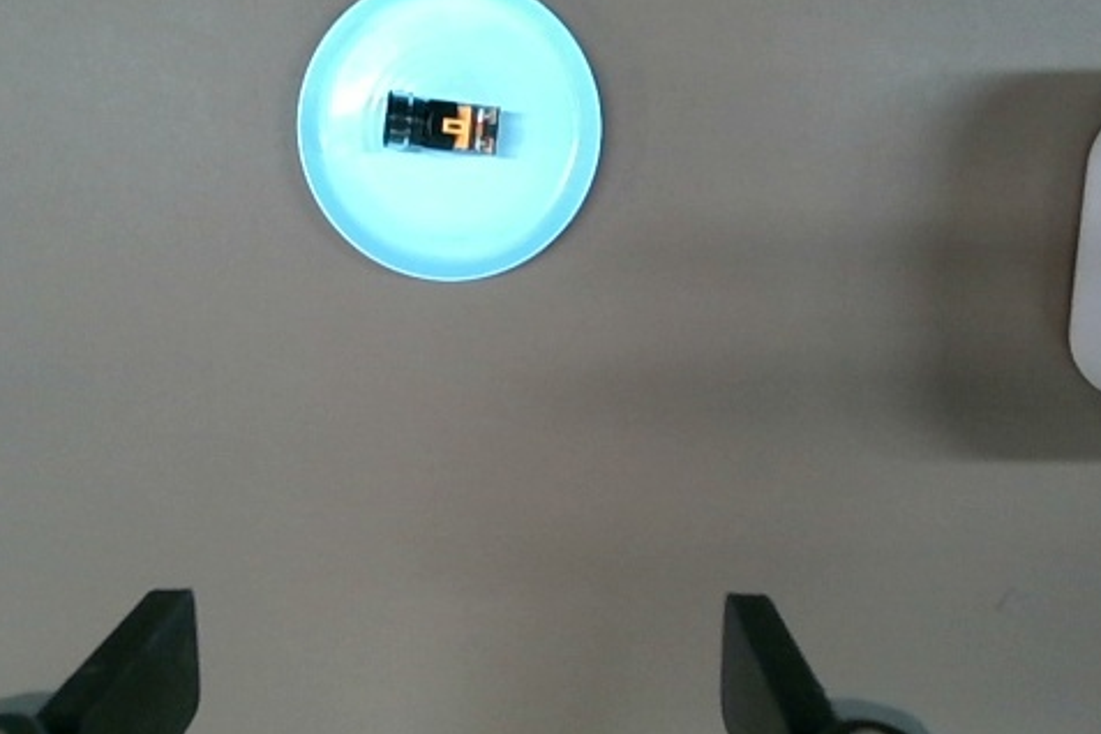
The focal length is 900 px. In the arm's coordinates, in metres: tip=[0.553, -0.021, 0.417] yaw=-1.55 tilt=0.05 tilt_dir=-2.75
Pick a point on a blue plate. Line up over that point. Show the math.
Blue plate: pixel (439, 35)
Spot straight below the gripper: (488, 314)
Offset right in the image ~ -0.025 m
Offset up in the image ~ 0.176 m
Image right, in the arm's axes = (cos(yaw), sin(yaw)) = (cos(-1.55), sin(-1.55)) = (0.021, -1.000)
Image up, in the arm's axes = (-sin(yaw), cos(yaw)) = (1.000, 0.021)
Move = offset right * image right + offset up * image up = -0.025 * (0.021, -1.000) + 0.176 * (1.000, 0.021) = (0.175, 0.029) m
New position = tip + move = (0.553, -0.021) + (0.175, 0.029) = (0.728, 0.008) m
Distance to move = sqrt(0.175**2 + 0.029**2) = 0.177 m
Already lined up (within 0.02 m)? 0.177 >= 0.02, so no
